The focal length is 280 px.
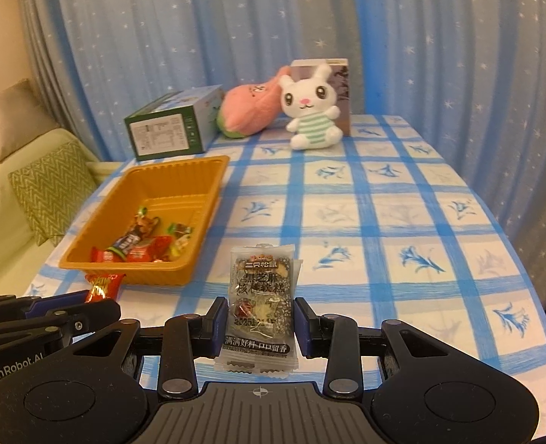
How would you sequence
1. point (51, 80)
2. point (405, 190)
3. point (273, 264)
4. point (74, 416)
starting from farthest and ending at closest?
1. point (51, 80)
2. point (405, 190)
3. point (273, 264)
4. point (74, 416)

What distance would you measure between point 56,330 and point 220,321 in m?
0.083

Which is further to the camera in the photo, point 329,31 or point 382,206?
point 329,31

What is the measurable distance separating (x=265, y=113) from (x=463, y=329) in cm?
62.3

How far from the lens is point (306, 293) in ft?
1.073

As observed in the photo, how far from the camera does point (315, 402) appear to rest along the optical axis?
0.051 metres

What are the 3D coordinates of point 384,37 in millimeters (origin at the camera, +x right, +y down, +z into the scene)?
(335, -548, 665)

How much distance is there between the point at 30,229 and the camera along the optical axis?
39.76 inches

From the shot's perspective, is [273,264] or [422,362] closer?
[422,362]

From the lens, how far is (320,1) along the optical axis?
60.3cm

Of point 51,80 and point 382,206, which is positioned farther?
point 51,80

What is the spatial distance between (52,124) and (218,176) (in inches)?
55.14

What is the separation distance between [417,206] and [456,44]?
0.578 meters

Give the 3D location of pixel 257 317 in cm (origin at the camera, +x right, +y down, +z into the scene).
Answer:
(-0.7, 4.6, 13.3)

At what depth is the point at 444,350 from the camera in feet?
0.214

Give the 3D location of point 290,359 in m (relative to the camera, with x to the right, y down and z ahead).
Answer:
(0.009, 0.064, 0.123)

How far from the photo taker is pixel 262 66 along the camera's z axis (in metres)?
0.854

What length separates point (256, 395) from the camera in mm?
53

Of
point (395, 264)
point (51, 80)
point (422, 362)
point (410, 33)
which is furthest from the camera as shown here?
point (51, 80)

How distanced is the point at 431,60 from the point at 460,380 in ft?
2.812

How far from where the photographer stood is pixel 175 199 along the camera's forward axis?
52.1 cm

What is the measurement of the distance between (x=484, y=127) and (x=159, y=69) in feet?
3.752

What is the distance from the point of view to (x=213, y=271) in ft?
1.217
